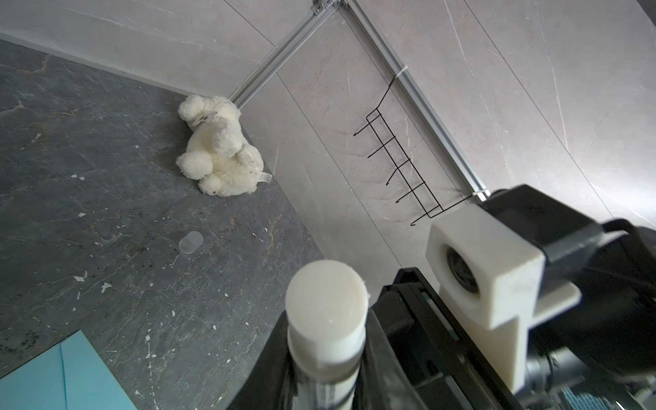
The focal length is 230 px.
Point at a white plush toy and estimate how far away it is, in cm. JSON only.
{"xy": [219, 160], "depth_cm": 45.2}
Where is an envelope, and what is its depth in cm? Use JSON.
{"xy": [67, 379], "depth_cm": 20.5}
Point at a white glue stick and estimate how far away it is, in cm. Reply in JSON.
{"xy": [326, 298], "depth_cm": 6.2}
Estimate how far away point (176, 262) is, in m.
0.340
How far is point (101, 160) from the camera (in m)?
0.331
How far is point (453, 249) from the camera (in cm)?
9.0
